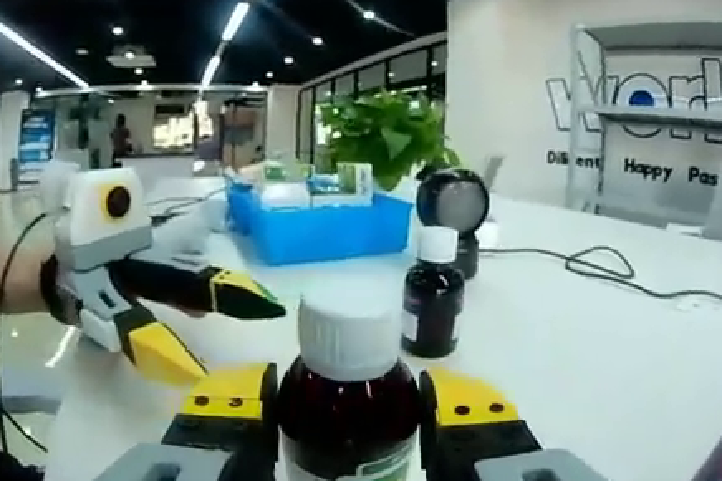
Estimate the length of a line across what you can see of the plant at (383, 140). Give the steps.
Actual span ≈ 27.9 cm
Edges: (329, 151), (443, 129)
Span in the image = √((443 - 329)² + (151 - 129)²) = 116 px
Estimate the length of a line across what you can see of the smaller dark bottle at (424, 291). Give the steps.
Actual span ≈ 4.4 cm
Edges: (404, 290), (462, 293)
Span in the image = √((462 - 404)² + (293 - 290)²) = 58 px
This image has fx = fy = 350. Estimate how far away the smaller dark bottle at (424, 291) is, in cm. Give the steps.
Distance = focal length × actual span / span in the image = 350 × 4.4 / 58 = 26.6 cm
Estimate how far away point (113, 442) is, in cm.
12.7
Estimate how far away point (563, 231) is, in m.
0.666
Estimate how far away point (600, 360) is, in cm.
21.9
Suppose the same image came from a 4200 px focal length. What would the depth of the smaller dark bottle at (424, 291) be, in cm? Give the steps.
Distance = focal length × actual span / span in the image = 4200 × 4.4 / 58 = 318.6 cm
